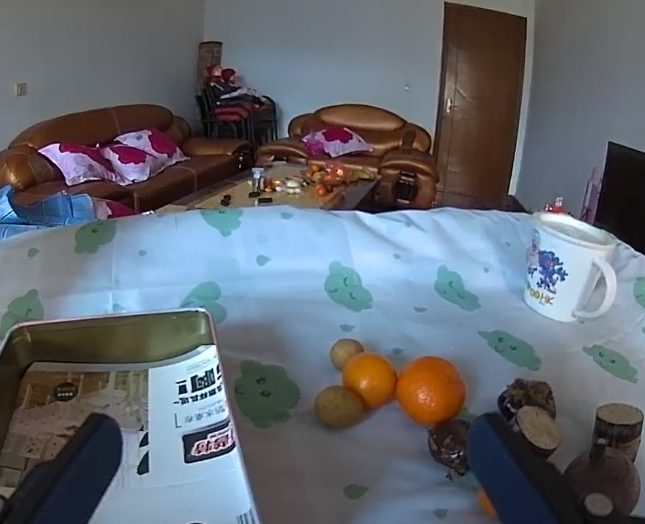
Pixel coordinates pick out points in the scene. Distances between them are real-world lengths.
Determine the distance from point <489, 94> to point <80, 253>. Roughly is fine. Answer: They're about 4.4 m apart.
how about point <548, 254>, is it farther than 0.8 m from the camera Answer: no
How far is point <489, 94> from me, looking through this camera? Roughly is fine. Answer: Around 3.9 m.
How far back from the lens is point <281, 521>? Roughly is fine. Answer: Approximately 0.2 m.
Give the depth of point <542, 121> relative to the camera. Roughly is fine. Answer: The camera is 3.4 m from point <542, 121>.
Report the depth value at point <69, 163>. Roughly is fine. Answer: It's 2.0 m away.
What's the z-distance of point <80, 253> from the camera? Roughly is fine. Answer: Around 0.4 m.
